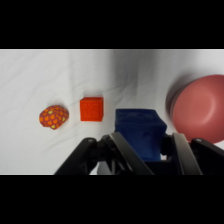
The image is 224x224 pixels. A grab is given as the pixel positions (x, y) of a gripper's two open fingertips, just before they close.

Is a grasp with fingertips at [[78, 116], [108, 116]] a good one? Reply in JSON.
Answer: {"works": true}

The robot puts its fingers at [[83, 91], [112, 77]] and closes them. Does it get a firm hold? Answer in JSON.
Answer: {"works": false, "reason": "misses"}

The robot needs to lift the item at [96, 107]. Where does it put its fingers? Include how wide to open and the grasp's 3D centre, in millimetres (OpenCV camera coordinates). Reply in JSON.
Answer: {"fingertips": [[79, 108], [106, 108]], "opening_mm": 77, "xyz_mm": [-56, -14, 340]}

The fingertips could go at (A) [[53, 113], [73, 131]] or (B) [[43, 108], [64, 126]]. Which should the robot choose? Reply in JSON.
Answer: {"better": "B", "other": "finger_hits_object"}

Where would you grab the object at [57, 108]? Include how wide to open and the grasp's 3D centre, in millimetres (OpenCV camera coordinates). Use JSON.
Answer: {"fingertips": [[46, 103], [63, 129]], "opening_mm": 84, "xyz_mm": [-161, 9, 341]}

